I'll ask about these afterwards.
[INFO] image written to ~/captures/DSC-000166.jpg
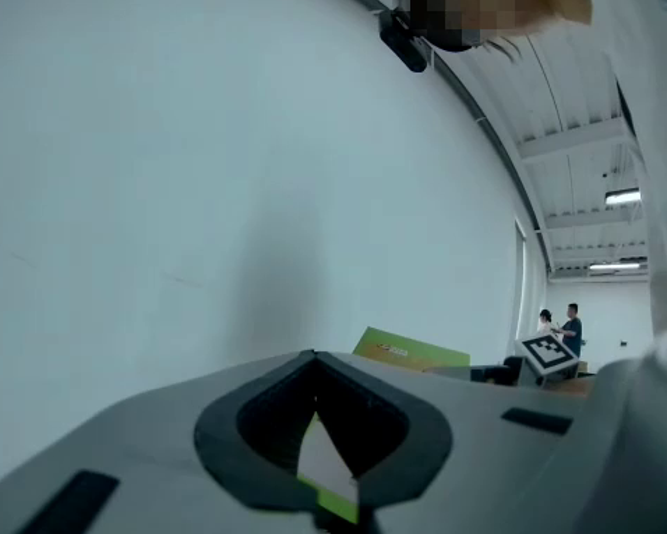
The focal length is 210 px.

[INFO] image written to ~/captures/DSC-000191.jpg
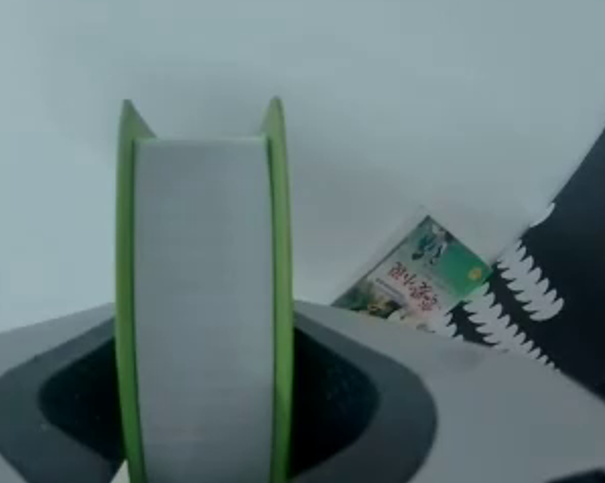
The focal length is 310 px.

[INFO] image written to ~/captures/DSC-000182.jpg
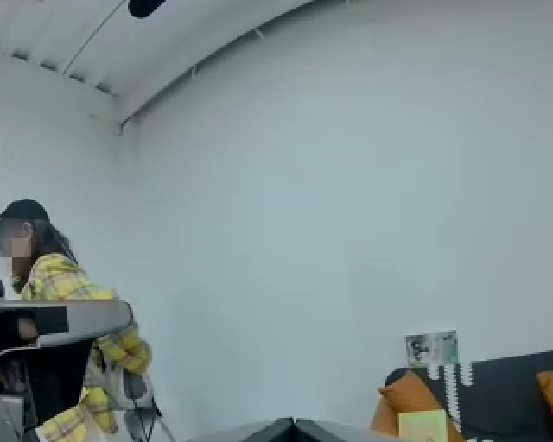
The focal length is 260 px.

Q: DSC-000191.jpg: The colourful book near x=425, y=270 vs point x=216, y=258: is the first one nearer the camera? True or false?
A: false
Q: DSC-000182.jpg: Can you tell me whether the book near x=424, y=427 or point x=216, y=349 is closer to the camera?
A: book near x=424, y=427
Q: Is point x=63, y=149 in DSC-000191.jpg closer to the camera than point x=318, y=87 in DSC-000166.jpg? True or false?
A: true
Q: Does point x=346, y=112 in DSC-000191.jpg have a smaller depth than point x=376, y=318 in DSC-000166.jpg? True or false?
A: true
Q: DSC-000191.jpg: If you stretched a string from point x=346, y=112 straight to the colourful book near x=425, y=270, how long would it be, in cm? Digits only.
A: 23.4
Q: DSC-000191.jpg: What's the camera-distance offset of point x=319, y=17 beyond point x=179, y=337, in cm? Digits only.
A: 23.1
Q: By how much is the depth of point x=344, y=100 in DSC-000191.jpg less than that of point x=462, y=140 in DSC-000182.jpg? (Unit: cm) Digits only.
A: 63.8
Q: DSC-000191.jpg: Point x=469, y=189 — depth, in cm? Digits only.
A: 39.6
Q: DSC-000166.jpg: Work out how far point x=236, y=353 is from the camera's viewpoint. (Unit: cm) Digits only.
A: 42.3
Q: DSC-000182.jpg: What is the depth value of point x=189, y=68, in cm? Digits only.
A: 176.8
